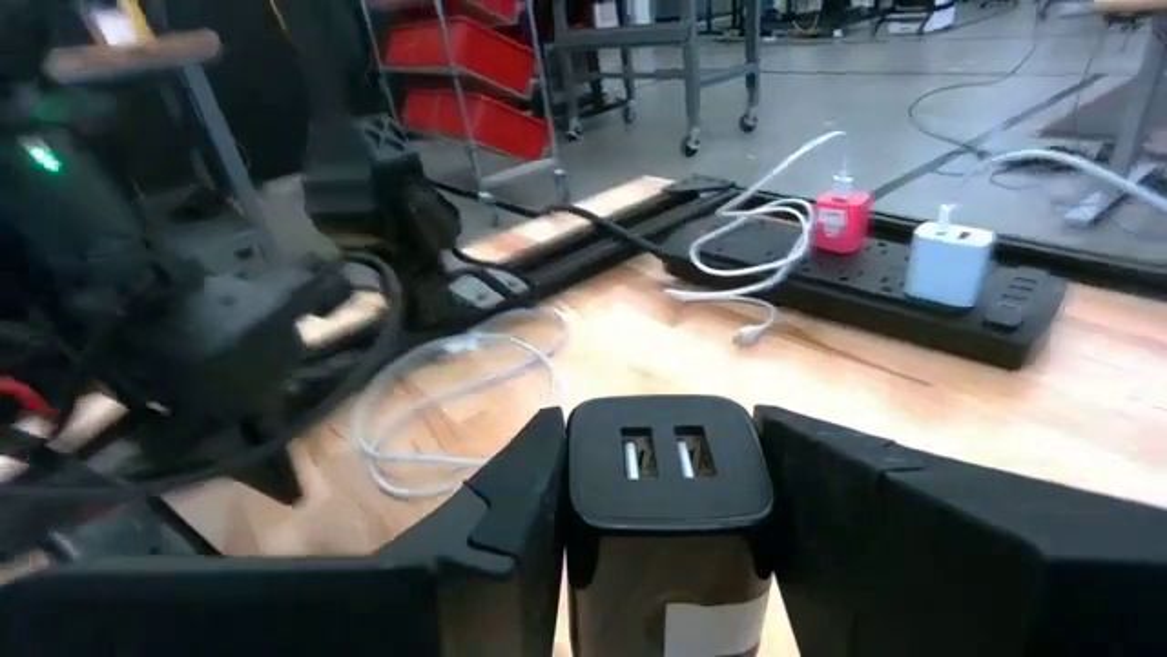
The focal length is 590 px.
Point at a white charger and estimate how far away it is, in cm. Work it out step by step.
Location: (947, 260)
Edges: (935, 304), (958, 225)
Size in the image = √((958 − 935)² + (304 − 225)²) = 82 px
Real size ≈ 5.2 cm
Distance from the camera = focal length × real size / size in the image = 590 × 5.2 / 82 = 37.4 cm
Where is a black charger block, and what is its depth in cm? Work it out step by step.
Location: (666, 479)
Edges: (571, 525), (772, 525)
Size in the image = 772 − 571 = 201 px
Real size ≈ 2.9 cm
Distance from the camera = focal length × real size / size in the image = 590 × 2.9 / 201 = 8.5 cm
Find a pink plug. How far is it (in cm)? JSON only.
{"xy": [843, 218], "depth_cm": 45.2}
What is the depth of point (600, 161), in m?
3.60
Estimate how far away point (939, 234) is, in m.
0.38
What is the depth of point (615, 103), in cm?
453.0
